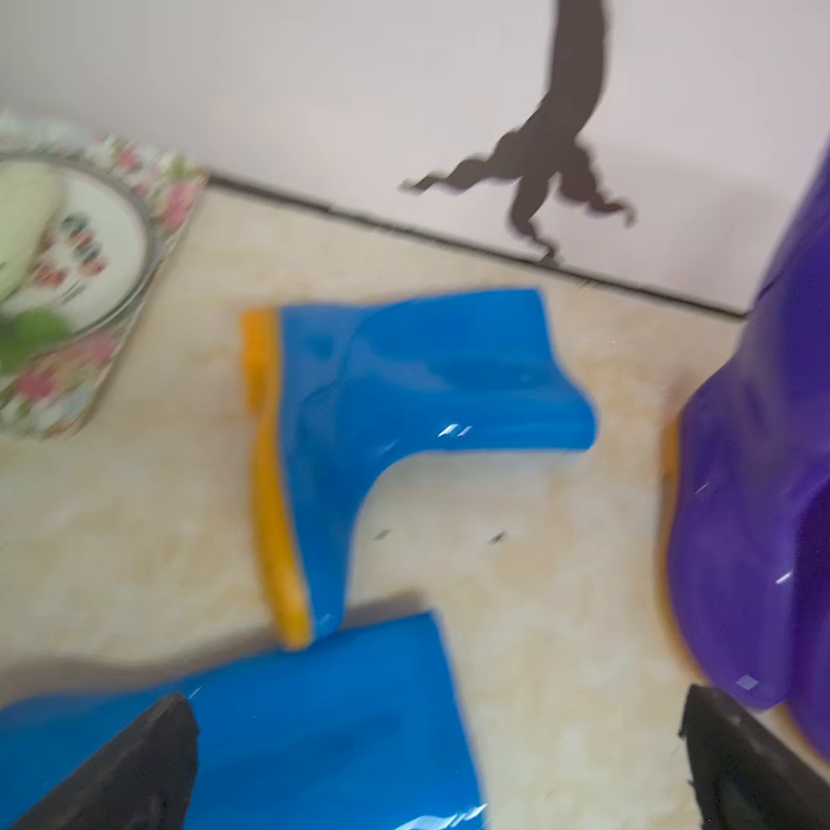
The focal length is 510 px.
1. Still short of the blue rubber boot near [373, 385] after the jaws advance 0.1m straight ahead? (Y/N)
Y
2. I need to center on the blue rubber boot near [373, 385]. Shift left or right?
left
